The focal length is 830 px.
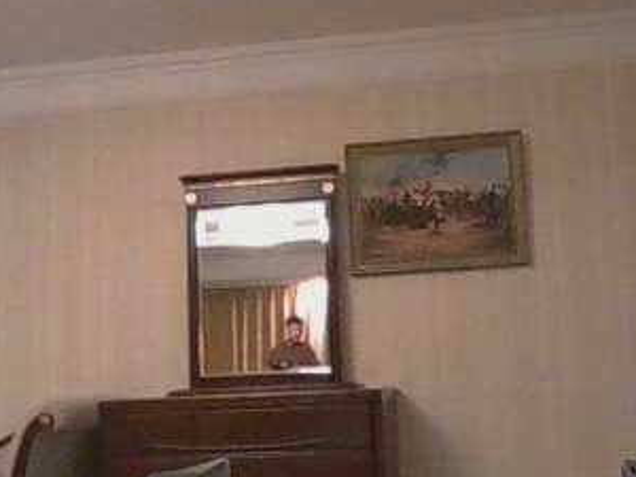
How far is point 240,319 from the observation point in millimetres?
3664

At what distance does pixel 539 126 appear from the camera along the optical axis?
3554mm

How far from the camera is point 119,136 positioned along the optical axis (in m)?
3.942

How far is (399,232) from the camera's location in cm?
360.4

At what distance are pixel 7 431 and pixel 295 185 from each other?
171.9cm

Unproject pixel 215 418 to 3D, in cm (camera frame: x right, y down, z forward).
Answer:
(-39.0, 69.4, 320.0)

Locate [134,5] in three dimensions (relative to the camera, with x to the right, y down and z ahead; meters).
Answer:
(-0.721, -0.927, 3.426)

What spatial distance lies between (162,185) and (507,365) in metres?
1.746

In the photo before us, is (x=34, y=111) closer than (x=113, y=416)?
No

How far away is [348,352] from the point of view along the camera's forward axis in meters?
3.580

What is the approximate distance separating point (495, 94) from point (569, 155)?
0.422 meters

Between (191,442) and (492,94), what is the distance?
1.933 meters

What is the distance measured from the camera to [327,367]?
355.8 centimetres

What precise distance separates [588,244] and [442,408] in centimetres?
92.9

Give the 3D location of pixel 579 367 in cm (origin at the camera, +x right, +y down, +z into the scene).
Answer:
(109.5, 53.9, 336.5)

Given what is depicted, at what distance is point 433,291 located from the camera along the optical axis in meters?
3.545

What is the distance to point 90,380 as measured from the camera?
3.797 metres

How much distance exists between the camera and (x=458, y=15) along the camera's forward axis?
11.639ft

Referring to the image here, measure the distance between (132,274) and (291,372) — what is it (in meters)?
0.865
